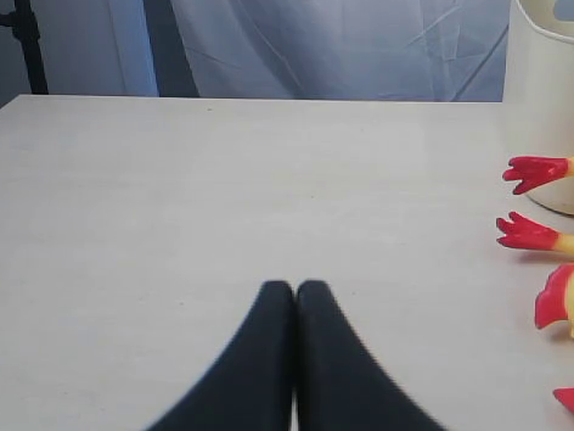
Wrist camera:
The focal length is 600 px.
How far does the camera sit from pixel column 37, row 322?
40.4 centimeters, roughly.

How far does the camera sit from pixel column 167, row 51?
99.9 centimeters, roughly.

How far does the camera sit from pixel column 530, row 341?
37.4 centimeters, roughly.

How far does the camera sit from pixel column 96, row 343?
38.6 centimeters, roughly.

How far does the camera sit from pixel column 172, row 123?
65.3 centimeters, roughly.

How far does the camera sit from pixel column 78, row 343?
38.7 centimeters, roughly.

